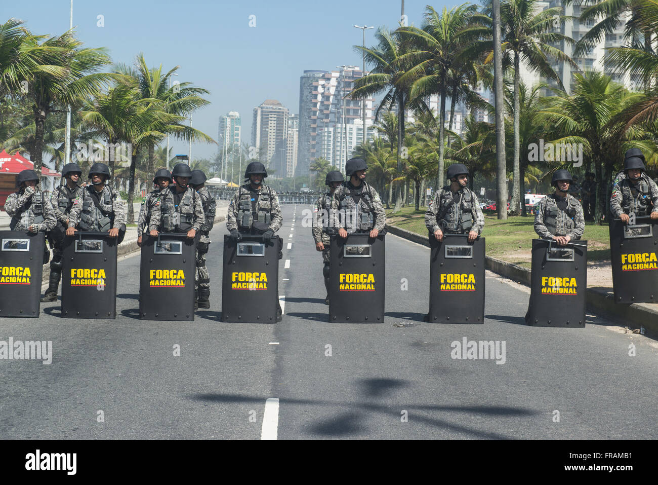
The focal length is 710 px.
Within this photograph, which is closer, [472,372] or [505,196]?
[472,372]

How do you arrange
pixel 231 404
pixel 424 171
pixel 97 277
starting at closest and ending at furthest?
pixel 231 404 < pixel 97 277 < pixel 424 171

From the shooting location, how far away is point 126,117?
90.0 ft

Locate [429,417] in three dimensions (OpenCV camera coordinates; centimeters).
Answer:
(75, 131, 533)

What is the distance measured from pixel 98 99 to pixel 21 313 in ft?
59.5

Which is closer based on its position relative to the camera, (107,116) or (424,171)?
(107,116)

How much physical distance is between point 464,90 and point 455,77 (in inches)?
39.1

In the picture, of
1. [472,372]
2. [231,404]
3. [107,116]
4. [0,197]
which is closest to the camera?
[231,404]

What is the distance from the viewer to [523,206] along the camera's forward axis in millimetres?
37969

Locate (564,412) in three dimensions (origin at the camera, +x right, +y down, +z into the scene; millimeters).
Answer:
(1821, 1315, 5523)

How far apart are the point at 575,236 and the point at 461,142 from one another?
119ft

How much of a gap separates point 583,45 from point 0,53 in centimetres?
3193

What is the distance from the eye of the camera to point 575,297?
30.6 ft

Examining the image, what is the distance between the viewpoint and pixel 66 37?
18.0 metres

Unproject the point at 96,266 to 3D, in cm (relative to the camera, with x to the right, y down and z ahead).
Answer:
(-295, 31, 909)

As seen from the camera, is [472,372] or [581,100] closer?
[472,372]

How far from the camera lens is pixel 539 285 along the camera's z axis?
932 cm

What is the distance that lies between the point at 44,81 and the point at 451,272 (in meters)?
12.9

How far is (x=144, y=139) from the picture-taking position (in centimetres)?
2875

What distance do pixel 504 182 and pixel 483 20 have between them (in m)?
10.6

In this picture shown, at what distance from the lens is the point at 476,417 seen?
5363 millimetres

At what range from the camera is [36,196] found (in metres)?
10.4

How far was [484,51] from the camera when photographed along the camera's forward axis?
34.5 m
